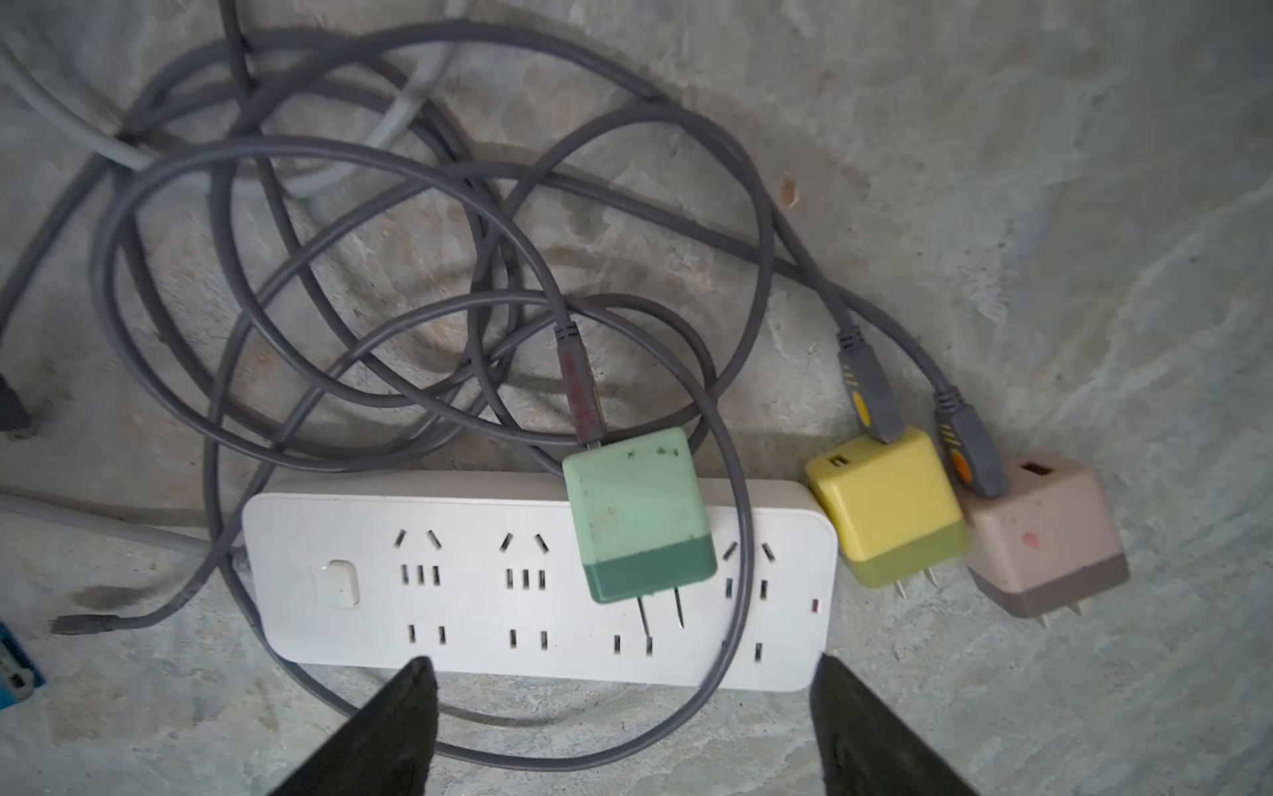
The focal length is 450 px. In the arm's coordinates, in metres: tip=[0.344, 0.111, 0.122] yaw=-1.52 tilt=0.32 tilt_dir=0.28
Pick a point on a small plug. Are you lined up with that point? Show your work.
Small plug: pixel (868, 385)
Spot straight below the gripper: (630, 569)
Error right in the picture ≈ 0.085 m
Error up in the picture ≈ 0.053 m
Picture right, in the arm's axes = (cos(yaw), sin(yaw)) = (cos(-1.52), sin(-1.52)) = (0.051, -0.999)
Picture up, in the arm's axes = (-sin(yaw), cos(yaw)) = (0.999, 0.051)
Move = error right × picture right + error up × picture up = 0.085 × (0.051, -0.999) + 0.053 × (0.999, 0.051) = (0.057, -0.082) m
Target = tip + move = (0.344, 0.111) + (0.057, -0.082) = (0.401, 0.029) m
Length of the move = √(0.057² + (-0.082)²) = 0.100 m
Lined up (within 0.02 m)? 0.100 ≥ 0.02, so no
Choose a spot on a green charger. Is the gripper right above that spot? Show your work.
Green charger: pixel (643, 529)
Spot straight below the gripper: (630, 569)
Error right in the picture ≈ 0.005 m
Error up in the picture ≈ 0.012 m
Picture right, in the arm's axes = (cos(yaw), sin(yaw)) = (cos(-1.52), sin(-1.52)) = (0.051, -0.999)
Picture up, in the arm's axes = (-sin(yaw), cos(yaw)) = (0.999, 0.051)
Move = error right × picture right + error up × picture up = 0.005 × (0.051, -0.999) + 0.012 × (0.999, 0.051) = (0.012, -0.004) m
Target = tip + move = (0.344, 0.111) + (0.012, -0.004) = (0.356, 0.107) m
Length of the move = √(0.012² + (-0.004)²) = 0.013 m
Lined up (within 0.02 m)? 0.013 < 0.02, so yes
